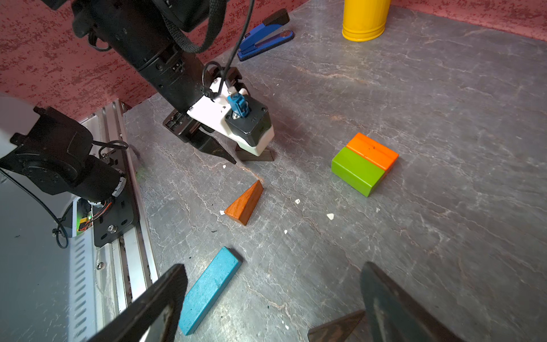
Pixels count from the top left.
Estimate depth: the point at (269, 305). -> Roughly 0.221 metres.
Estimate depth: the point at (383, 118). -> Roughly 0.318 metres.
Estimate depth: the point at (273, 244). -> Roughly 0.255 metres.
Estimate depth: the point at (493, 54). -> Roughly 0.335 metres.
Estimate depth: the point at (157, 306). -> Roughly 0.072 metres.
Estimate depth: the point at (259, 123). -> Roughly 0.166 metres.
